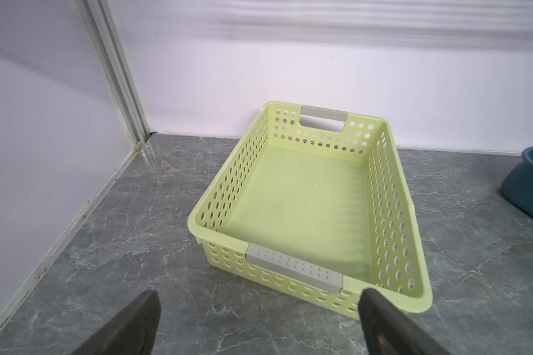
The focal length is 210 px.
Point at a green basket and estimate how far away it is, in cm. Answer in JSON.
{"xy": [292, 268], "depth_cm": 17.2}
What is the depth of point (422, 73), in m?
0.387
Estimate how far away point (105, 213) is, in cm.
31.2
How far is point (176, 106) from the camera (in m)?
0.456
